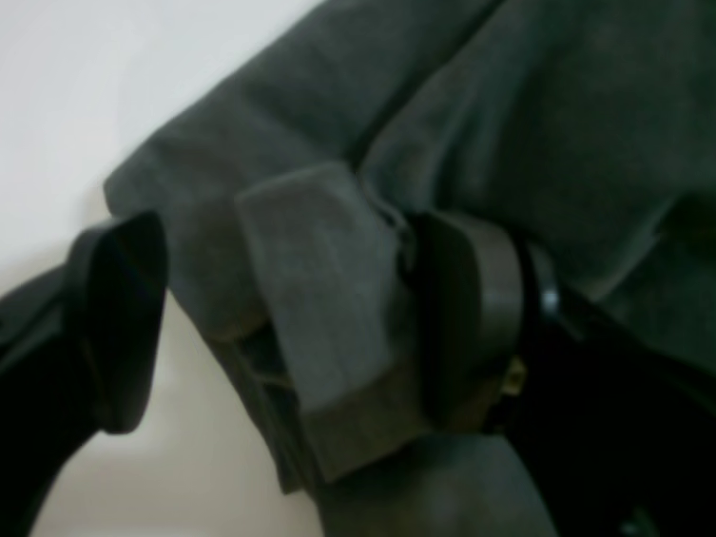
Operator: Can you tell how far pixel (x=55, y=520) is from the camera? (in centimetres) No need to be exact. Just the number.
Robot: 16
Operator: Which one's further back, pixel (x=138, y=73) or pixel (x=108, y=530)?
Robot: pixel (x=108, y=530)
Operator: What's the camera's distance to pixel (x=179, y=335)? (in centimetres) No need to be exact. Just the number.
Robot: 14
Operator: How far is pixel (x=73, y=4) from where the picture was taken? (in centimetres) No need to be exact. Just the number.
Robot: 12
